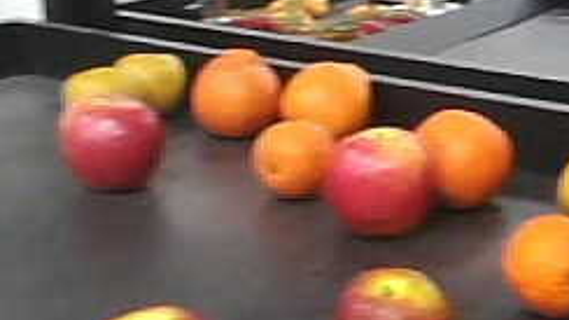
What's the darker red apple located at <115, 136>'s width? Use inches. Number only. 3.7
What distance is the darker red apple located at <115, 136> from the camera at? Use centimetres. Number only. 107.6
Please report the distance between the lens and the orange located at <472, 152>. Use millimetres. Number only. 1026
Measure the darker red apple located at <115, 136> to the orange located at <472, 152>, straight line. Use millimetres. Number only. 336
